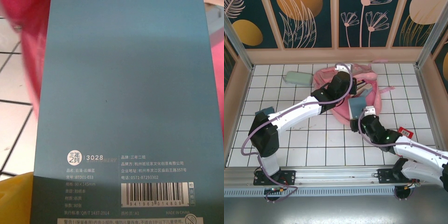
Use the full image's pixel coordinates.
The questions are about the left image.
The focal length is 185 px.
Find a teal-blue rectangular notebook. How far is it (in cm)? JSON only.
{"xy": [131, 93], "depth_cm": 9.0}
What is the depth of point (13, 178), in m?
0.083
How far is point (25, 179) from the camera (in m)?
0.082
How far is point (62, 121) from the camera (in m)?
0.087
